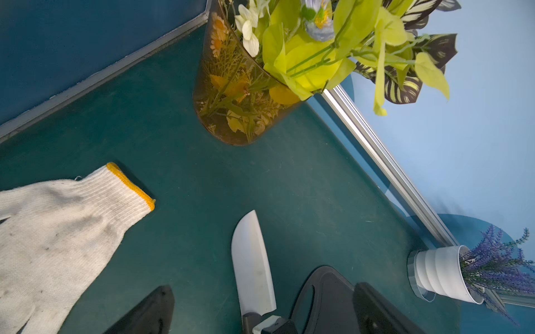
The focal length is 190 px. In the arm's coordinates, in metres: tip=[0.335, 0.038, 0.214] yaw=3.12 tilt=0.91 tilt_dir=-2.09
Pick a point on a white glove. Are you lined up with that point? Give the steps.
White glove: pixel (67, 223)
Spot straight below the gripper: (188, 254)
Gap right in the image: about -0.128 m
Gap up in the image: about 0.035 m
Image right, in the arm's axes = (cos(yaw), sin(yaw)) = (cos(3.12), sin(3.12)) = (-1.000, 0.022)
Image up, in the arm's axes = (-sin(yaw), cos(yaw)) = (-0.022, -1.000)
Move = gap right * image right + gap up * image up = -0.128 * (-1.000, 0.022) + 0.035 * (-0.022, -1.000) = (0.127, -0.038) m
New position = tip + move = (0.335, 0.038) + (0.127, -0.038) = (0.462, 0.000) m
Distance to move = sqrt(0.127^2 + (-0.038)^2) = 0.133 m
Lined up (within 0.02 m)? 0.133 >= 0.02, so no
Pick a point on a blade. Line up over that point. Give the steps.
Blade: pixel (249, 255)
Spot straight below the gripper: (188, 254)
Gap right in the image: about 0.092 m
Gap up in the image: about -0.006 m
Image right, in the arm's axes = (cos(yaw), sin(yaw)) = (cos(3.12), sin(3.12)) = (-1.000, 0.022)
Image up, in the arm's axes = (-sin(yaw), cos(yaw)) = (-0.022, -1.000)
Move = gap right * image right + gap up * image up = 0.092 * (-1.000, 0.022) + (-0.006) * (-0.022, -1.000) = (-0.092, 0.008) m
New position = tip + move = (0.335, 0.038) + (-0.092, 0.008) = (0.243, 0.046) m
Distance to move = sqrt((-0.092)^2 + 0.008^2) = 0.092 m
Lined up before moving (within 0.02 m)? 0.092 >= 0.02, so no
